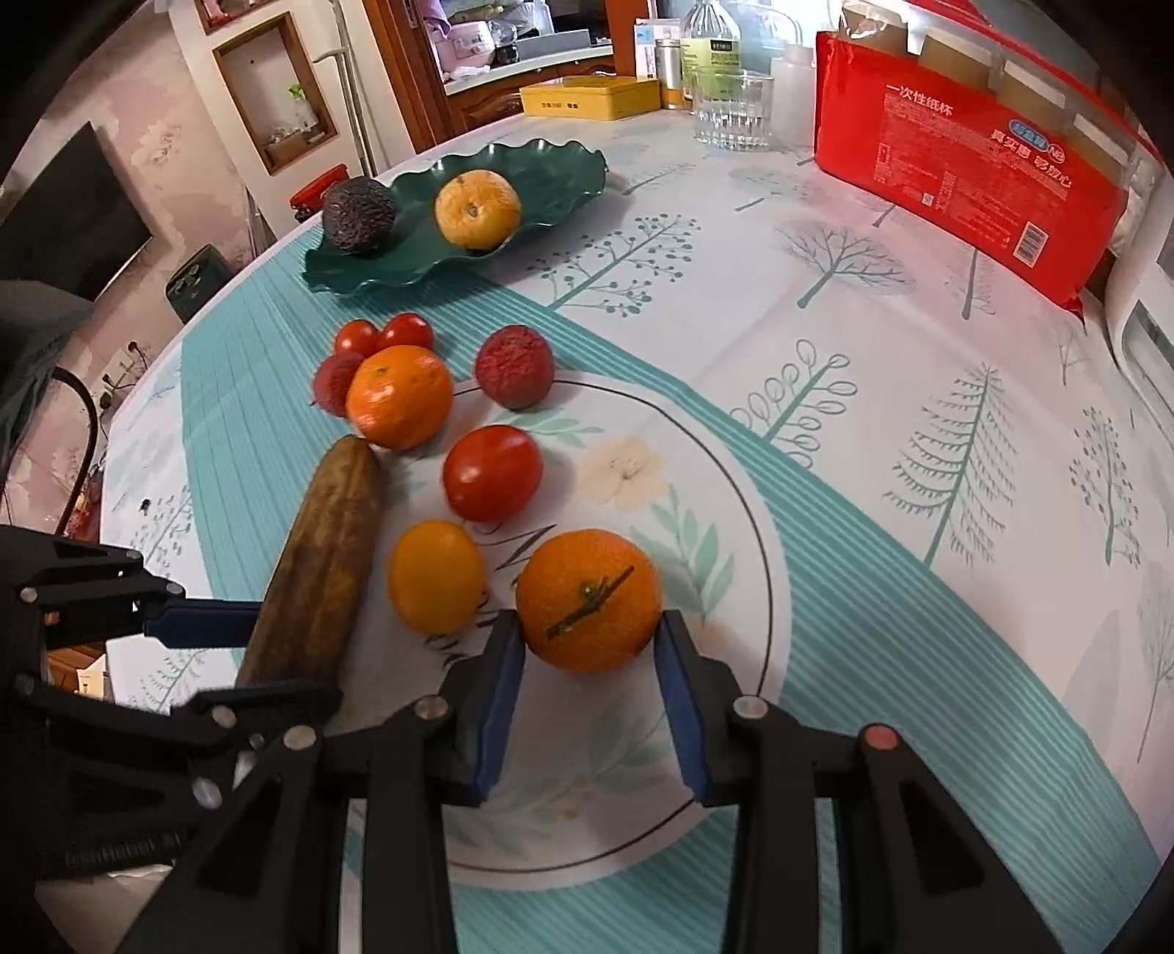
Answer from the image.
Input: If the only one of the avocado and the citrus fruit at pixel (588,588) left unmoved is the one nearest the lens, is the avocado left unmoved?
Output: No
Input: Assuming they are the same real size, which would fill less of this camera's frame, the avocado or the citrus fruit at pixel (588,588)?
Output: The avocado
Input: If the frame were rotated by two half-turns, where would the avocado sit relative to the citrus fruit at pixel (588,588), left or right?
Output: Left
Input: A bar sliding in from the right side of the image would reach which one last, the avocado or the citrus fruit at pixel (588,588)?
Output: The avocado
